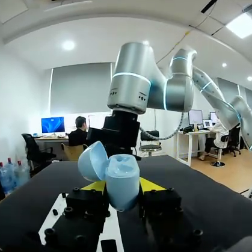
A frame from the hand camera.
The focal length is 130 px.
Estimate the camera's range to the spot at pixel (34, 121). Approximately 8.0 feet.
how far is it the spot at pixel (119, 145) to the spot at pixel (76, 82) Approximately 10.0 feet.
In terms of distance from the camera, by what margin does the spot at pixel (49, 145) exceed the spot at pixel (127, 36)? Approximately 2.0 feet.
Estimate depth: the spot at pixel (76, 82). Approximately 9.3 feet.
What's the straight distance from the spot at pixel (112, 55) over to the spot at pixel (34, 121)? Approximately 7.8 feet.
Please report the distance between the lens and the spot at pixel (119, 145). Approximately 0.9 feet.
